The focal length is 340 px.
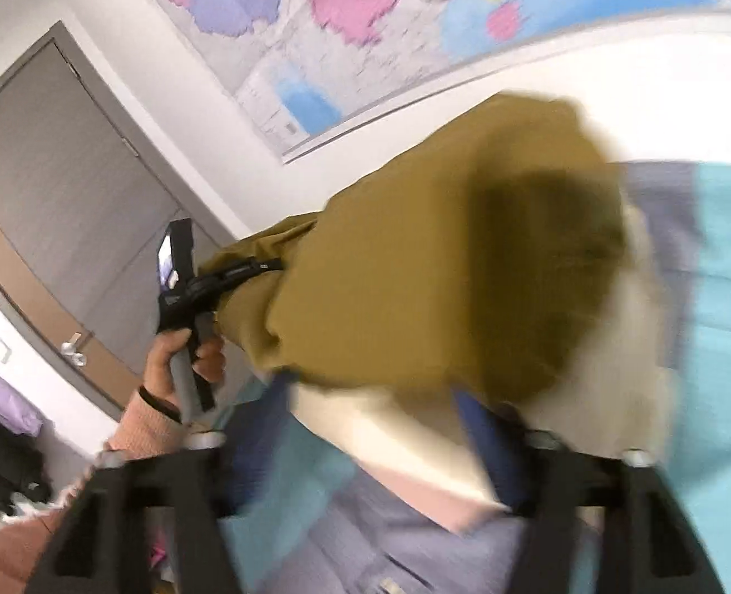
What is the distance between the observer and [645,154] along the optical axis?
0.659 ft

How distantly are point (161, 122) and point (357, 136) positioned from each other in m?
0.86

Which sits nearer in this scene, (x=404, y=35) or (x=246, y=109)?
(x=404, y=35)

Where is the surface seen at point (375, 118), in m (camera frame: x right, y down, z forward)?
(0.012, -0.223, 0.390)

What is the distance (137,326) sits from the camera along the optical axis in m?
1.14

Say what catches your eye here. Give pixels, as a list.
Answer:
- peach sleeve (148,436)
- pale cream cloth (404,430)
- grey door (64,197)

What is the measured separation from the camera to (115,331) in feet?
3.53

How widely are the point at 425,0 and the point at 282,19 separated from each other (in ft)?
0.66

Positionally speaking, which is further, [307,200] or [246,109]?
[307,200]

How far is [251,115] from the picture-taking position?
21.78 inches

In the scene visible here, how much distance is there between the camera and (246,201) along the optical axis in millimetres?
977

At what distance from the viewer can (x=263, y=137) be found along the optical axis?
1.952 feet

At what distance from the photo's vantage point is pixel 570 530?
0.04 m

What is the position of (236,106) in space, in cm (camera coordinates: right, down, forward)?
(-24.8, -36.2, 54.9)

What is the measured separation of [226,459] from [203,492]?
0.01 m

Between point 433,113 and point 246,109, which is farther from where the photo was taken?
point 246,109

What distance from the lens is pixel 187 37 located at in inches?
16.61

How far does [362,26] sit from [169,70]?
578 millimetres
